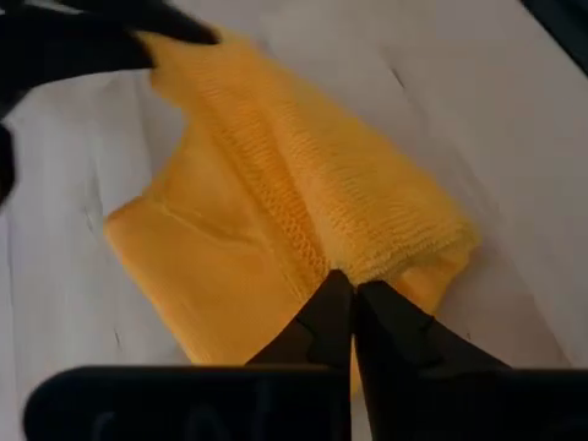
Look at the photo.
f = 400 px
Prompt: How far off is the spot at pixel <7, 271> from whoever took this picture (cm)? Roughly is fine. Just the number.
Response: 28

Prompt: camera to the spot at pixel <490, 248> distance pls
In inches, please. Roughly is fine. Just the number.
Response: 6

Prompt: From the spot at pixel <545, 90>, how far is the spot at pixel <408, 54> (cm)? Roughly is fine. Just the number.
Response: 6

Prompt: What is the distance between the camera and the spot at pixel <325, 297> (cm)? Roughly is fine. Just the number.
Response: 8

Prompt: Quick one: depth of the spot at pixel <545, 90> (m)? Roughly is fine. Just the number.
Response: 0.15

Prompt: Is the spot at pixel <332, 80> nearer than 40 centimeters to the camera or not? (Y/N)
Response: Y

